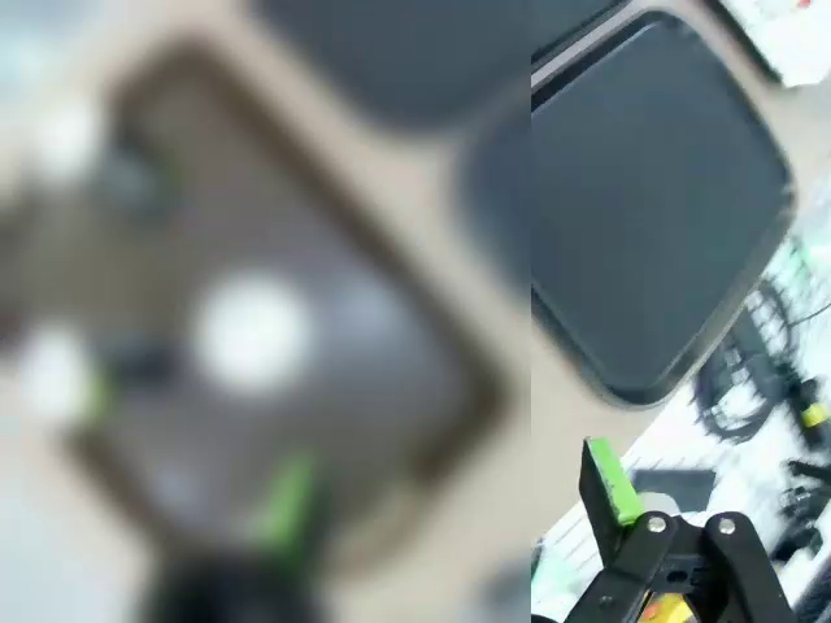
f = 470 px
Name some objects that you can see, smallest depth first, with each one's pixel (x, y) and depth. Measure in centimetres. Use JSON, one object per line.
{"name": "white round object", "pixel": [72, 140], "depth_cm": 29.4}
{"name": "white round object", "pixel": [55, 365], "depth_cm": 29.5}
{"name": "white round object", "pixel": [252, 336], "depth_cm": 31.8}
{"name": "black tray", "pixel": [421, 64], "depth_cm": 33.2}
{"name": "black tray", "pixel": [662, 196], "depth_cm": 35.9}
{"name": "black cable", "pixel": [727, 366], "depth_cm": 52.9}
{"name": "yellow object", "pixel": [816, 414], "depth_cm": 53.9}

